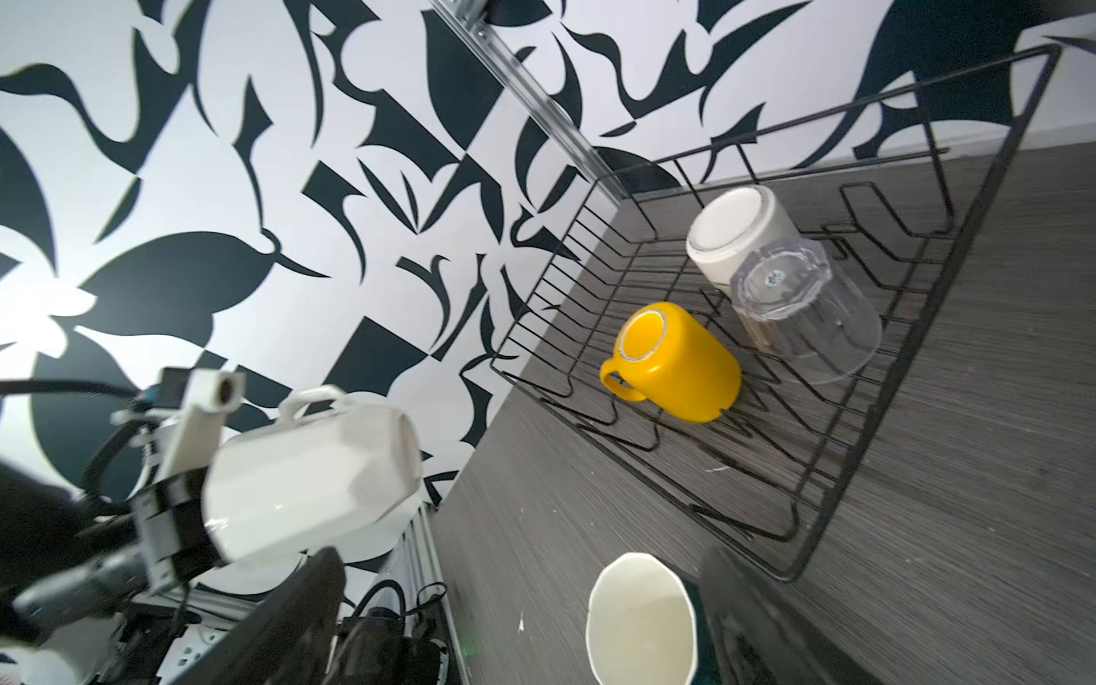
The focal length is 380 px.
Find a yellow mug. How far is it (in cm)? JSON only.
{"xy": [671, 360], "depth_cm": 32.4}
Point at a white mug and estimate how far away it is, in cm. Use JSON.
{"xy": [744, 220], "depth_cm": 33.8}
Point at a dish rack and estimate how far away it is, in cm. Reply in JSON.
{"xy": [755, 472], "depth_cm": 33.9}
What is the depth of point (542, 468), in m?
0.558
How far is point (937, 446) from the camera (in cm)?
26.3
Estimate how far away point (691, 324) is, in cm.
33.5
